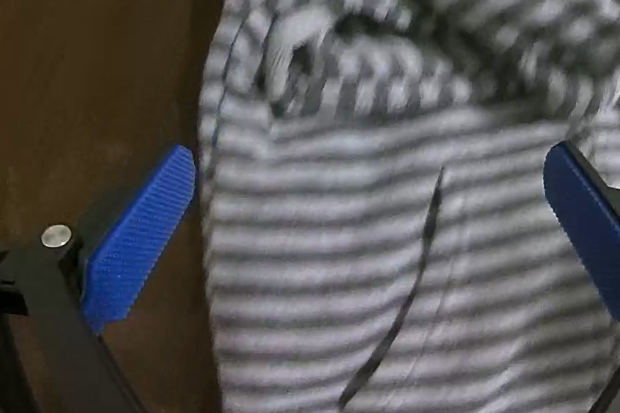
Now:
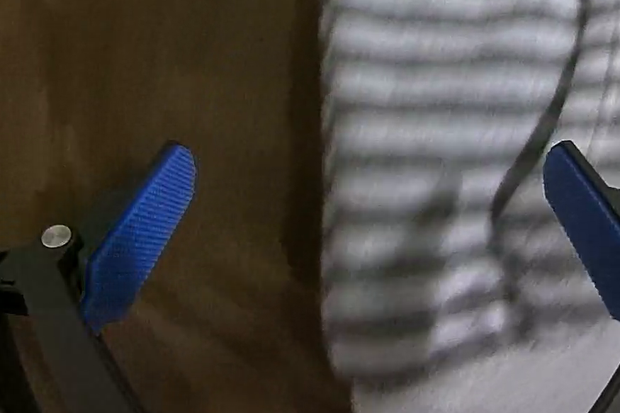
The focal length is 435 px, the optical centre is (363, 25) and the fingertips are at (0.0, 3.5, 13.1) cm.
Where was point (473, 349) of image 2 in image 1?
out of view
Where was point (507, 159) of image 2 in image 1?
[347, 375]
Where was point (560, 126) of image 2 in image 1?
[387, 355]
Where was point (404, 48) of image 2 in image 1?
[263, 314]
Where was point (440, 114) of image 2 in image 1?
[290, 356]
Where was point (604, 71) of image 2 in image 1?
[435, 310]
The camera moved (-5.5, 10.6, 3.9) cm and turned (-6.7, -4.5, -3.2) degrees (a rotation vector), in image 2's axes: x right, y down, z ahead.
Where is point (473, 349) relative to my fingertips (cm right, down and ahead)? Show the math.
Match in image 1: out of view, so can't triangulate
Depth by eye ≈ 10.9 cm
Right of the camera ≈ 3.6 cm
Down from the camera ≈ 10.6 cm
From the fingertips = (right, down, depth) - fingertips = (3.6, 10.6, 10.9) - (0.0, 3.5, 13.1) = (3.6, 7.1, -2.2) cm
Would closing now pinch that exact spot? no
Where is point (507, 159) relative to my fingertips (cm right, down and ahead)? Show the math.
Match in image 1: (347, 375)
Lens distortion: too large to triangulate
Depth by eye ≈ 13.8 cm
Right of the camera ≈ 4.9 cm
Down from the camera ≈ 4.6 cm
From the fingertips = (right, down, depth) - fingertips = (4.9, 4.6, 13.8) - (0.0, 3.5, 13.1) = (4.9, 1.1, 0.7) cm
Would closing now pinch that exact spot? maybe
